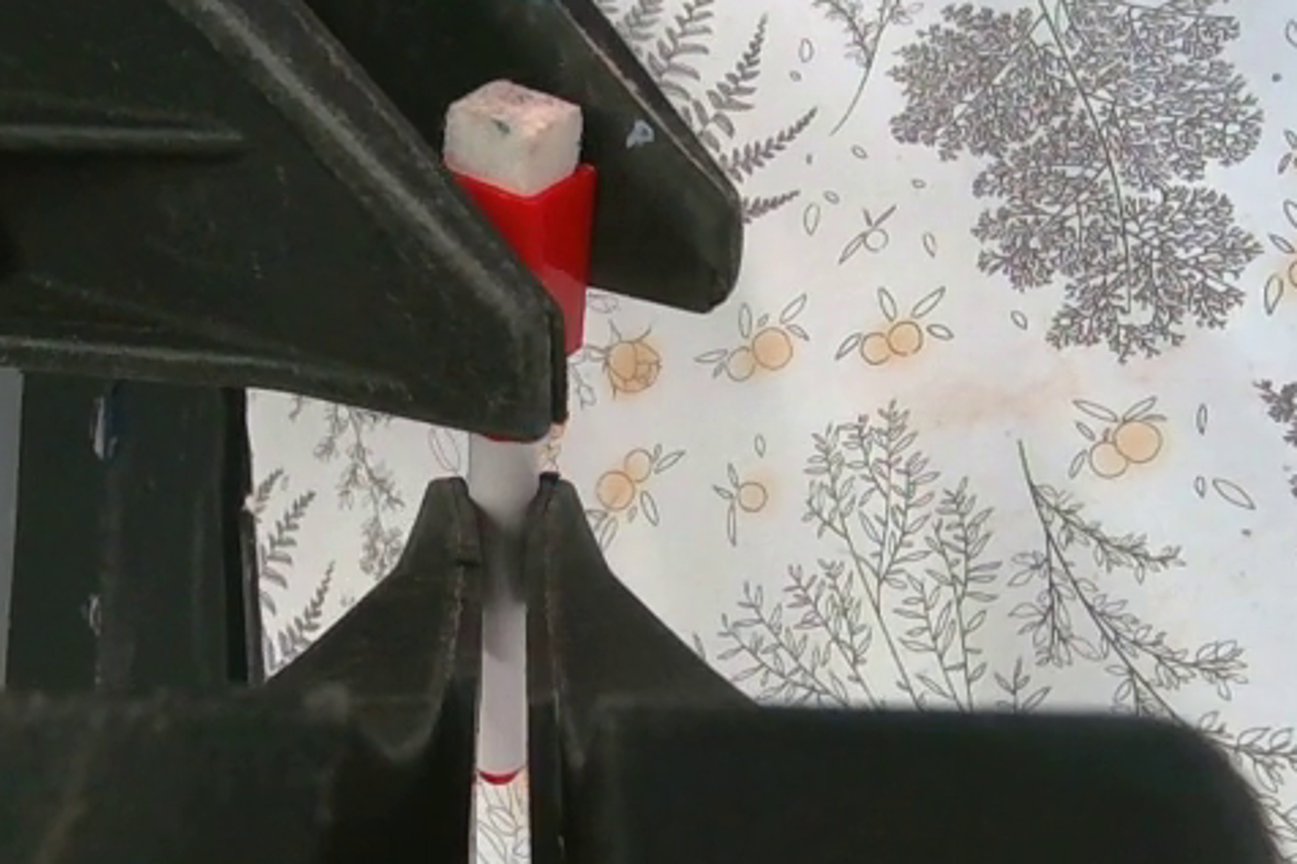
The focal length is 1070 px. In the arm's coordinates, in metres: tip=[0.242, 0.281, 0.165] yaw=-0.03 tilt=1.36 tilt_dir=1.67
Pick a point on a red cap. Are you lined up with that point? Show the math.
Red cap: at (527, 205)
Spot straight below the gripper: (511, 506)
Gap right in the picture ≈ 0.030 m
Gap up in the picture ≈ 0.013 m
Picture right, in the arm's axes = (cos(yaw), sin(yaw)) = (cos(-0.03), sin(-0.03)) = (1.000, -0.030)
Picture up, in the arm's axes = (-sin(yaw), cos(yaw)) = (0.030, 1.000)
Move = gap right · picture right + gap up · picture up = 0.030 · (1.000, -0.030) + 0.013 · (0.030, 1.000) = (0.030, 0.012) m
Target = tip + move = (0.242, 0.281) + (0.030, 0.012) = (0.272, 0.293) m
Length of the move = √(0.030² + 0.012²) = 0.032 m
Lined up (within 0.02 m)? 0.032 ≥ 0.02, so no
